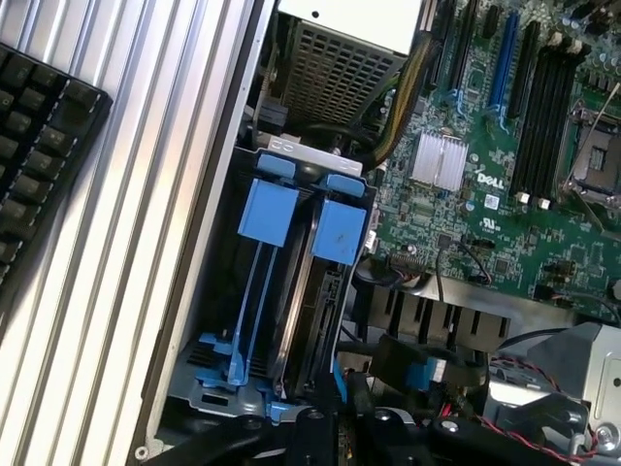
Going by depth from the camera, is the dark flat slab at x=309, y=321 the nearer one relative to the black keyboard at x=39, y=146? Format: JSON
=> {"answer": true}
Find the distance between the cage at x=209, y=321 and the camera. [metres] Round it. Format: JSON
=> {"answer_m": 0.21}
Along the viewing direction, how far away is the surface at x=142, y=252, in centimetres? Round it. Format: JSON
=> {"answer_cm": 31}
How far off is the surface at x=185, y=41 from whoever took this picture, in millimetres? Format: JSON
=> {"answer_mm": 321}
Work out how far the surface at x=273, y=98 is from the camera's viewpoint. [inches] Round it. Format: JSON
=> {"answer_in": 8}
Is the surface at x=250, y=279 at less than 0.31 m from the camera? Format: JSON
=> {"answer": true}
